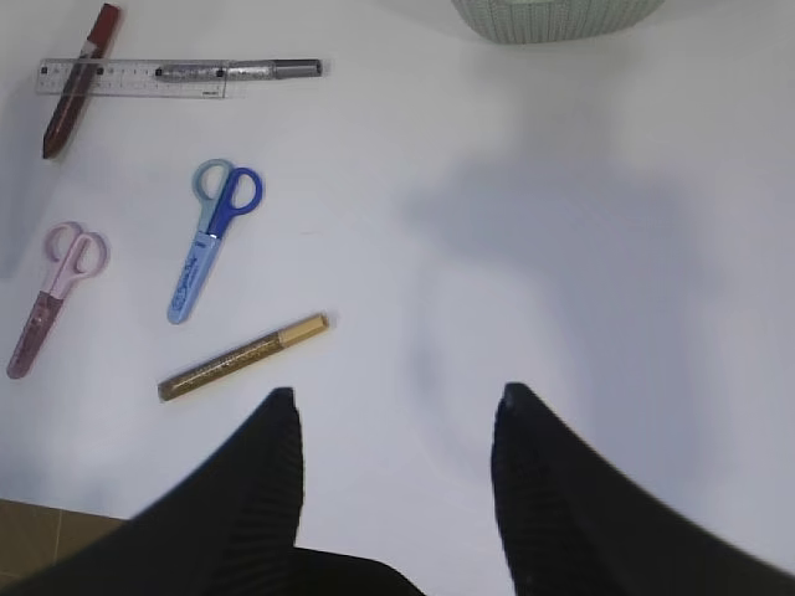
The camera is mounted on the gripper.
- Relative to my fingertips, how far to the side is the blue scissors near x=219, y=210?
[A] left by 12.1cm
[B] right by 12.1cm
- [A] left by 12.1cm
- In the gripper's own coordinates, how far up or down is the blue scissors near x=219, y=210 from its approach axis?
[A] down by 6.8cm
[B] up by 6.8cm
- [A] down by 6.8cm
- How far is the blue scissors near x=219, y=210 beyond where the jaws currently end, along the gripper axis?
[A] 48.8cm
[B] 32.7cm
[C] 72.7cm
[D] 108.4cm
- [B] 32.7cm
